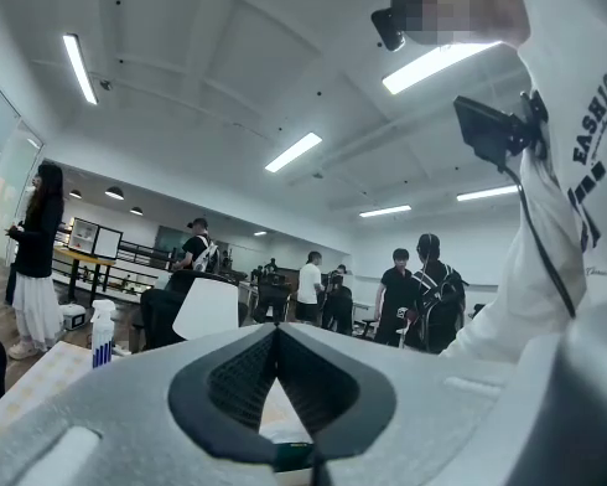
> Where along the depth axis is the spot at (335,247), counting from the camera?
Approx. 5.400 meters.
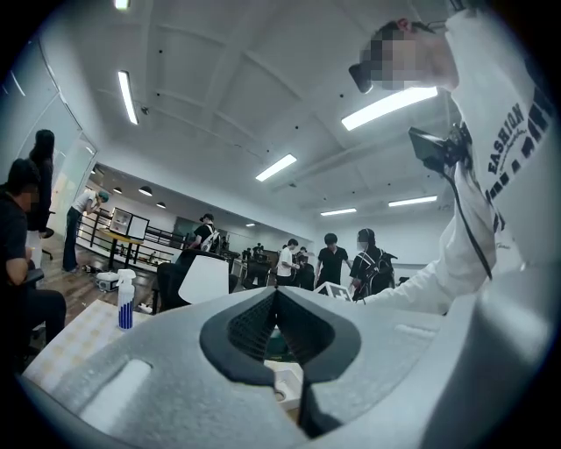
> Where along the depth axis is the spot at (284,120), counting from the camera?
Approx. 2.283 meters.
